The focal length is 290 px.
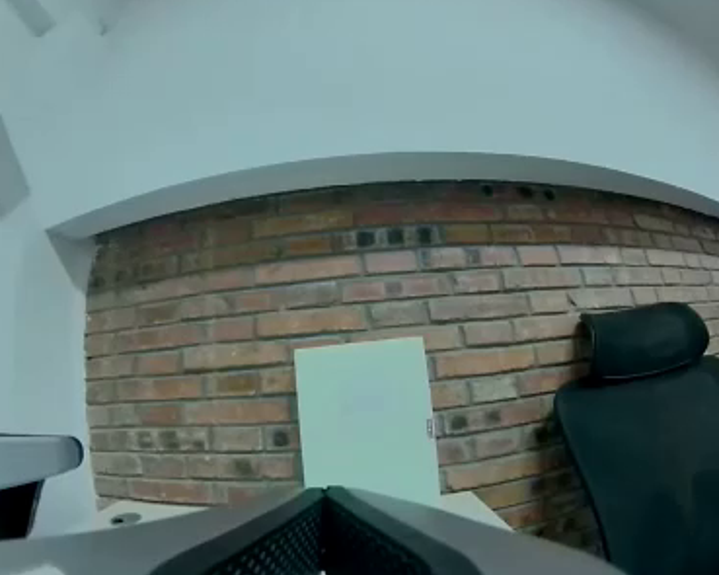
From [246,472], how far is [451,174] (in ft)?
2.508

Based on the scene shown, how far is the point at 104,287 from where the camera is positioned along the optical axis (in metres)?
0.598

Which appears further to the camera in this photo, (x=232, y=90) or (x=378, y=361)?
(x=232, y=90)

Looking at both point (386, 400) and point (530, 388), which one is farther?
point (530, 388)

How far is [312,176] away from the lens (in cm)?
59.3

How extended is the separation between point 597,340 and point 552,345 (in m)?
0.111

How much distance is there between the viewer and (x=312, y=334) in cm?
58.7

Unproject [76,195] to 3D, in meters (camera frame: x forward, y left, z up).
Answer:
(0.507, 0.635, 0.245)

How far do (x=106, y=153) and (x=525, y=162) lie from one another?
37.01 inches

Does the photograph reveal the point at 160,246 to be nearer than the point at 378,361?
No

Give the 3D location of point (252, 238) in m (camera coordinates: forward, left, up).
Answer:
(0.647, 0.240, 0.116)

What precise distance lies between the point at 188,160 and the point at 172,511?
729 millimetres

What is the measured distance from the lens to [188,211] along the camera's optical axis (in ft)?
2.183

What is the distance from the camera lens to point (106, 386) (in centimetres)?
52.1

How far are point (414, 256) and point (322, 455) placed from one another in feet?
1.465

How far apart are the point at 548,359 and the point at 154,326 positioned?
89.2cm

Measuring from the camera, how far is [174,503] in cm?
44.9

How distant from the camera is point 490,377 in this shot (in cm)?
57.5

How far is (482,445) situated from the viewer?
1.737ft

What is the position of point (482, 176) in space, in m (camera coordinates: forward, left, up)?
(0.651, -0.277, 0.256)

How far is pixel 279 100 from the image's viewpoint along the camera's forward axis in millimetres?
585
